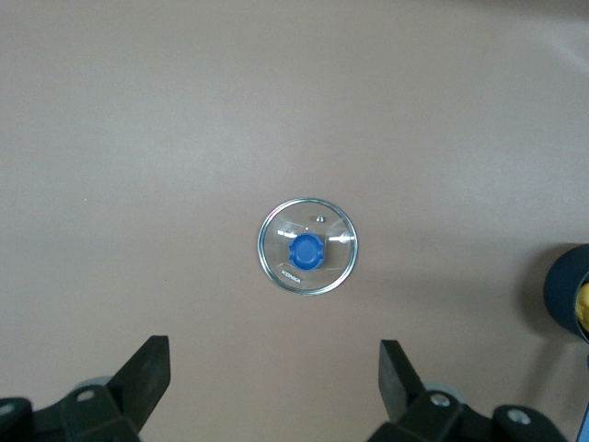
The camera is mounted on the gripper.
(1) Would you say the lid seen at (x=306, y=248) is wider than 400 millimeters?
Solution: no
